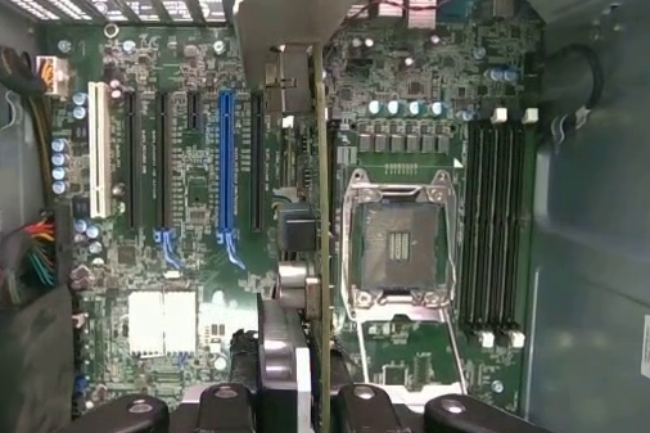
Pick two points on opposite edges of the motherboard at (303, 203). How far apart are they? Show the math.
Physical size: about 31.2 cm
Endpoints: (62, 204), (530, 203)
Size in the image = sqrt((530 - 62)^2 + (204 - 203)^2) = 468 px
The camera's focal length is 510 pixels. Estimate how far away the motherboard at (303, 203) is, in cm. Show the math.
Distance from the camera = focal length * physical size / size in the image = 510 * 31.2 / 468 = 34.0 cm
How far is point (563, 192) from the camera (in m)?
0.31
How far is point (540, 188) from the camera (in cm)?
33.2
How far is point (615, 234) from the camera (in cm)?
25.8
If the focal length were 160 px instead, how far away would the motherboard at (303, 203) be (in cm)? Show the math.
Distance from the camera = focal length * physical size / size in the image = 160 * 31.2 / 468 = 10.7 cm
